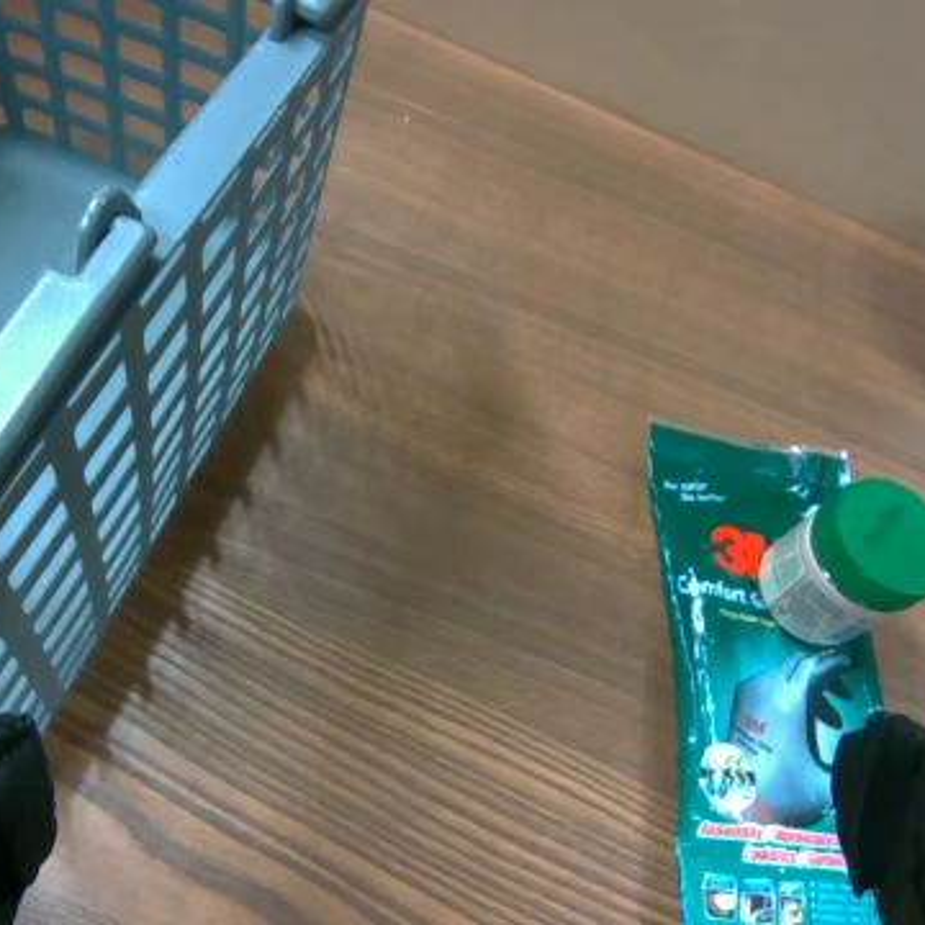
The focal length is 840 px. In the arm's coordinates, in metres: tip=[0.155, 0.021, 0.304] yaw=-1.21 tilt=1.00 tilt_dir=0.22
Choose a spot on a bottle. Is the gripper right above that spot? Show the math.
Bottle: pixel (859, 563)
Spot straight below the gripper: (294, 896)
Offset right in the picture: about 0.255 m
Offset up in the picture: about 0.146 m
Picture right, in the arm's axes = (cos(yaw), sin(yaw)) = (cos(-1.21), sin(-1.21)) = (0.353, -0.936)
Picture up, in the arm's axes = (-sin(yaw), cos(yaw)) = (0.936, 0.353)
Move = offset right * picture right + offset up * picture up = 0.255 * (0.353, -0.936) + 0.146 * (0.936, 0.353) = (0.227, -0.187) m
Target = tip + move = (0.155, 0.021) + (0.227, -0.187) = (0.382, -0.166) m
Distance to move = sqrt(0.227^2 + (-0.187)^2) = 0.294 m
Lined up (within 0.02 m)? 0.294 >= 0.02, so no
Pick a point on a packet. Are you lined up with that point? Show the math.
Packet: pixel (774, 692)
Spot straight below the gripper: (294, 896)
Offset right in the picture: about 0.245 m
Offset up in the picture: about 0.102 m
Picture right, in the arm's axes = (cos(yaw), sin(yaw)) = (cos(-1.21), sin(-1.21)) = (0.353, -0.936)
Picture up, in the arm's axes = (-sin(yaw), cos(yaw)) = (0.936, 0.353)
Move = offset right * picture right + offset up * picture up = 0.245 * (0.353, -0.936) + 0.102 * (0.936, 0.353) = (0.182, -0.193) m
Target = tip + move = (0.155, 0.021) + (0.182, -0.193) = (0.337, -0.172) m
Distance to move = sqrt(0.182^2 + (-0.193)^2) = 0.265 m
Lined up (within 0.02 m)? 0.265 >= 0.02, so no
